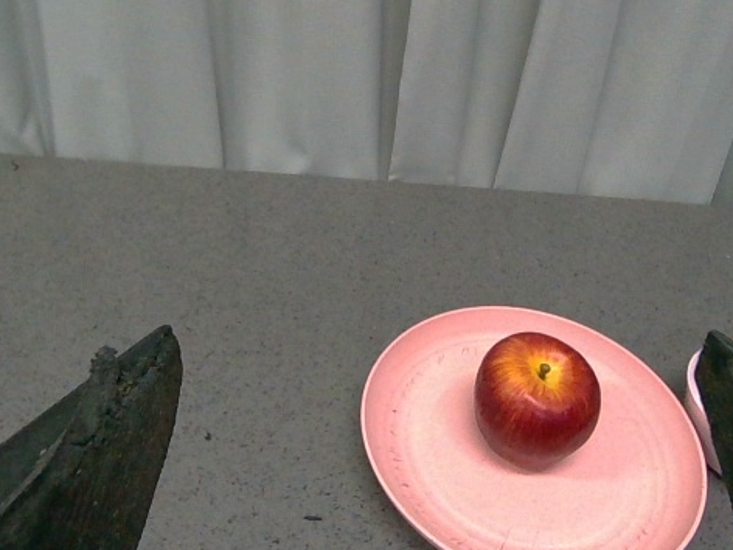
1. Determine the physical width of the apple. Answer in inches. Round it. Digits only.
3
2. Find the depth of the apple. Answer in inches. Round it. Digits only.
15
